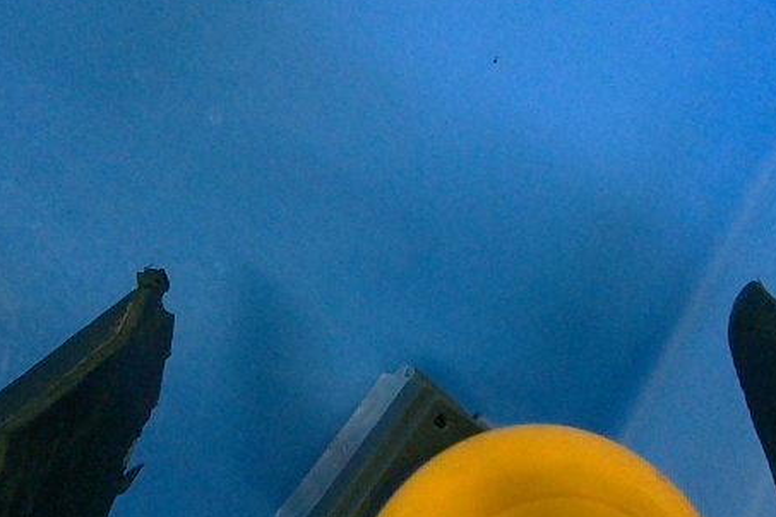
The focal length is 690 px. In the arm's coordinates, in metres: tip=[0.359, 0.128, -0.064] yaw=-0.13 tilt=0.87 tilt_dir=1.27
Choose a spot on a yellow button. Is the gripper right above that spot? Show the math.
Yellow button: pixel (540, 490)
Spot straight below the gripper: (400, 333)
Error right in the picture ~ 0.001 m
Error up in the picture ~ -0.020 m
Picture right, in the arm's axes = (cos(yaw), sin(yaw)) = (cos(-0.13), sin(-0.13)) = (0.992, -0.130)
Picture up, in the arm's axes = (-sin(yaw), cos(yaw)) = (0.130, 0.992)
Move = error right * picture right + error up * picture up = 0.001 * (0.992, -0.130) + (-0.020) * (0.130, 0.992) = (-0.002, -0.020) m
Goal = tip + move = (0.359, 0.128) + (-0.002, -0.020) = (0.357, 0.108) m
Length of the move = sqrt((-0.002)**2 + (-0.020)**2) = 0.02010 m
Lined up (within 0.02 m)? 0.02010 >= 0.02, so no
